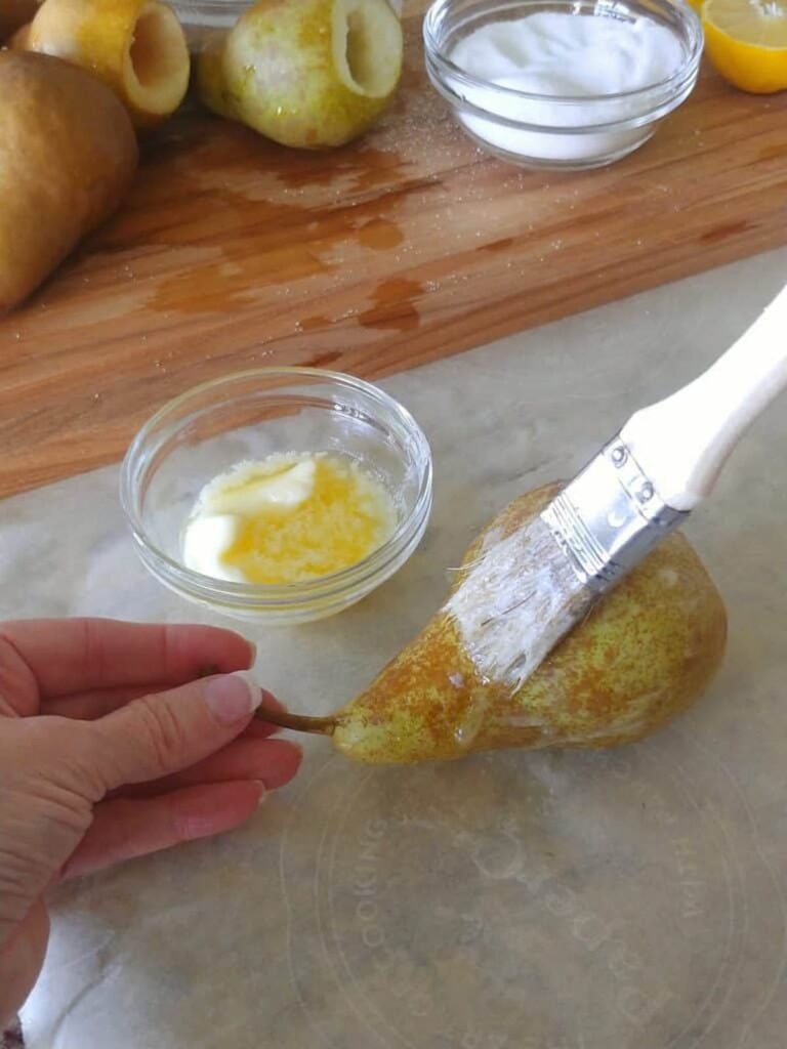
The green and yellow pear at column 568, row 686 and the spot at pixel column 430, row 810 sit about 5.2 centimetres from each other.
Between the spot at pixel column 556, row 876 and the small glass bowl of melted butter at column 278, row 492, the distance is 14.0 centimetres.
From the viewpoint of this photo, the spot at pixel column 430, row 810 is 44.8 centimetres away.
The range from the camera to the small glass bowl of melted butter at column 278, row 492 is 49.8 centimetres.
Of the spot at pixel column 226, row 873 and the spot at pixel column 334, row 152, the one in front from the camera's view is the spot at pixel column 226, row 873.
